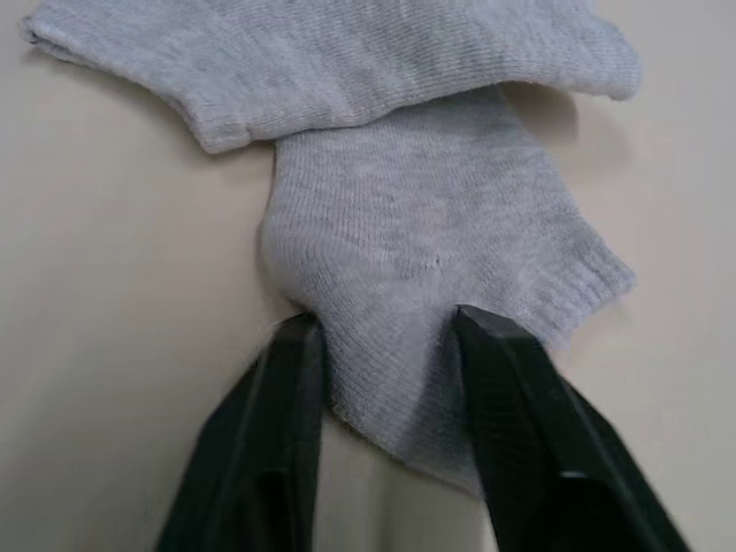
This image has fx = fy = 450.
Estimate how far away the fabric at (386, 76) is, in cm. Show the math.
True size: about 14.2 cm
Opposite edges: (122, 76), (638, 76)
Size in the image = 638 - 122 = 516 px
Distance = focal length * true size / size in the image = 450 * 14.2 / 516 = 12.4 cm
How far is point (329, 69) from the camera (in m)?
0.12
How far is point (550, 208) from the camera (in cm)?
11.7
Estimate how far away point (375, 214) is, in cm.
10.9
